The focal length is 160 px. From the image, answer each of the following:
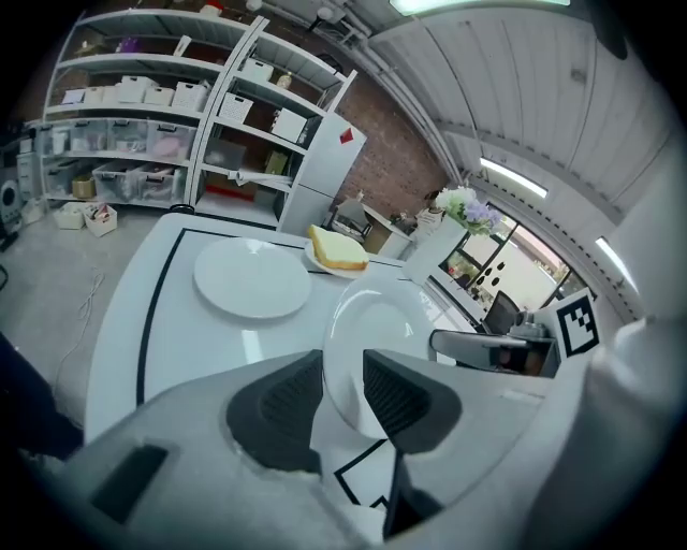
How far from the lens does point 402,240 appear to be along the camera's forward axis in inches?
80.02

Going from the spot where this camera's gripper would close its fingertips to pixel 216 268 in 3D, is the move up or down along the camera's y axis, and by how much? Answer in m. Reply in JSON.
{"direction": "up", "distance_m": 0.056}

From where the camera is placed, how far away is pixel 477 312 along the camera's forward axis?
323.1 cm

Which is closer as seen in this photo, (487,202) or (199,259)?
(199,259)

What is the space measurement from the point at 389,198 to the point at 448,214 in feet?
10.178

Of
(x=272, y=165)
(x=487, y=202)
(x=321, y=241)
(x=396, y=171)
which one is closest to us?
(x=321, y=241)

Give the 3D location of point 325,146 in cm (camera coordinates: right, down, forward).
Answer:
(-17.7, -129.2, 144.9)

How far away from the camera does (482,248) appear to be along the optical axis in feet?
11.303

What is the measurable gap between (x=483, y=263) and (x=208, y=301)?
196.60 inches

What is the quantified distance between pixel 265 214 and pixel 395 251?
1.743 meters

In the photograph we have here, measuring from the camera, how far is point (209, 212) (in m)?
1.300

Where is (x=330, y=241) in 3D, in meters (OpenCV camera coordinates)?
(-0.027, -0.062, 0.337)

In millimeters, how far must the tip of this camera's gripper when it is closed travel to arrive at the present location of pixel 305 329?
91

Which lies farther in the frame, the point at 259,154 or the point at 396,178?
the point at 396,178

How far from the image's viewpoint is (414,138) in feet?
7.932

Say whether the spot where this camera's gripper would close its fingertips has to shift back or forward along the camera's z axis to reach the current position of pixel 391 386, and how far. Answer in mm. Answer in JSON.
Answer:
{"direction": "back", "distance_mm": 35}

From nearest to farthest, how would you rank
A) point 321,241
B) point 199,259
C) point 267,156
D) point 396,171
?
point 199,259 → point 321,241 → point 267,156 → point 396,171

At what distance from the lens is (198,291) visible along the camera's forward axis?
0.142 metres

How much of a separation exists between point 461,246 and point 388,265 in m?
4.572

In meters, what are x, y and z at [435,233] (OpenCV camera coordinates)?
(0.297, -0.118, 0.475)

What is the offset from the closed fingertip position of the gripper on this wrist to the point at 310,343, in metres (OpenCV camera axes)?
(-0.044, 0.028, 0.061)

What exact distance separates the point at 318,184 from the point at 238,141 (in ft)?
3.618

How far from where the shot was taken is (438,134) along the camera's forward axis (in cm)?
208.4

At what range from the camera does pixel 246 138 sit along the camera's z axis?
1400 millimetres

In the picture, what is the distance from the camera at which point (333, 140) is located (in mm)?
1428

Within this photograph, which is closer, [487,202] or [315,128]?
[315,128]

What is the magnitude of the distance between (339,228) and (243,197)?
130.0 cm
